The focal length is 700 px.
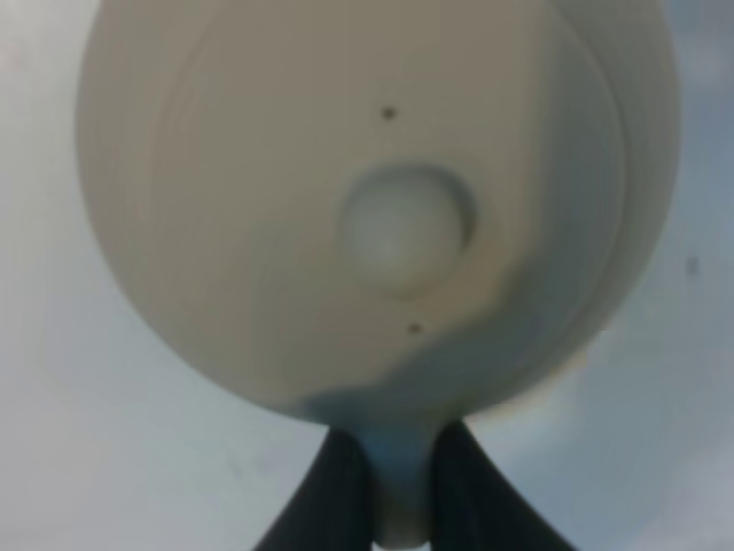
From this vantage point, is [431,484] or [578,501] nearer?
[431,484]

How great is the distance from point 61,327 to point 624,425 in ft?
0.678

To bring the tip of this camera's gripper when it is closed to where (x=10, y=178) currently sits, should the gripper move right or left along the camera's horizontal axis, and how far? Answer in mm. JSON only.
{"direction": "left", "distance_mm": 104}

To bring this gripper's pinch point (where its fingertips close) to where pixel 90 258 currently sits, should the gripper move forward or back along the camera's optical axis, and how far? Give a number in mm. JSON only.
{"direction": "forward", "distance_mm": 93}

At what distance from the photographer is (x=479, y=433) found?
263 millimetres

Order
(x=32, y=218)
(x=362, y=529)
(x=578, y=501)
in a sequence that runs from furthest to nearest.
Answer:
(x=578, y=501) → (x=32, y=218) → (x=362, y=529)

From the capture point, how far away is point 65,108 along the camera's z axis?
0.634ft

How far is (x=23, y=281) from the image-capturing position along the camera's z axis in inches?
8.39

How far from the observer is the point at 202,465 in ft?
0.832

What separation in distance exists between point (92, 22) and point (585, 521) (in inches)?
10.12

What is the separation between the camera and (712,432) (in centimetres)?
28.0

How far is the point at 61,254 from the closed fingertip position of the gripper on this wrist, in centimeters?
13.6

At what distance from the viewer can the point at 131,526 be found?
26.0 cm

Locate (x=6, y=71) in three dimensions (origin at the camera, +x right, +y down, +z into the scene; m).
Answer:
(-0.096, -0.054, 0.187)

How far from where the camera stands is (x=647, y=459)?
11.10 inches

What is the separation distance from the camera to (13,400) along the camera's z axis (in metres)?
0.230

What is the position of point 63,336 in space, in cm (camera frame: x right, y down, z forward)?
(-9.7, 1.9, 22.3)

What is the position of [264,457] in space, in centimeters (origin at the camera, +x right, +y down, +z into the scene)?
(-3.8, 6.6, 25.6)

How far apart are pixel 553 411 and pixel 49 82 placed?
0.201 meters

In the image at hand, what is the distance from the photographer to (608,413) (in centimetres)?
27.0

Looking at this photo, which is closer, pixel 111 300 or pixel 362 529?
pixel 362 529

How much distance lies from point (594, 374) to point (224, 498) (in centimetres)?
14.5

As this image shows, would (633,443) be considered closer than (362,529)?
No

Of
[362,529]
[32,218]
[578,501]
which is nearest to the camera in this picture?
[362,529]

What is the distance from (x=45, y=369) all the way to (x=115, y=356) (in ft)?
0.072

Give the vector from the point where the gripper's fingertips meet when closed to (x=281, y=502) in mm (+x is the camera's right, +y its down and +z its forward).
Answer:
(-36, 55, 145)

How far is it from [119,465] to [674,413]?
208mm
